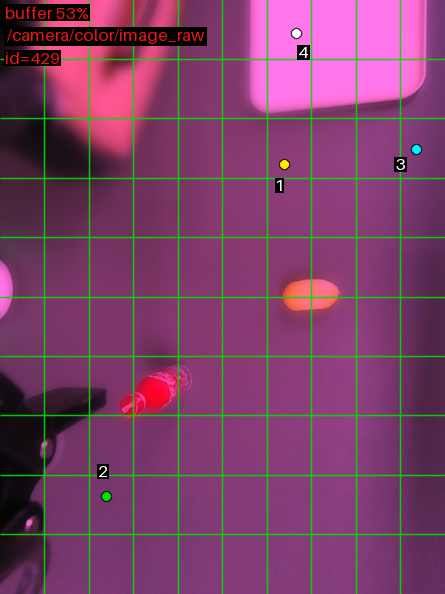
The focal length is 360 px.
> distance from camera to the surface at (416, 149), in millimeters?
547 millimetres
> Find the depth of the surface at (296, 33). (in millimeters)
580 millimetres
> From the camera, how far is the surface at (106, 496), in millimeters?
655 millimetres
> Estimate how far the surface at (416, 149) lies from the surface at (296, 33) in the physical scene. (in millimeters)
273 millimetres
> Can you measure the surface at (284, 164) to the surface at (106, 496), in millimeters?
669 millimetres
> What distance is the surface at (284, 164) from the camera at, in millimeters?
587 millimetres
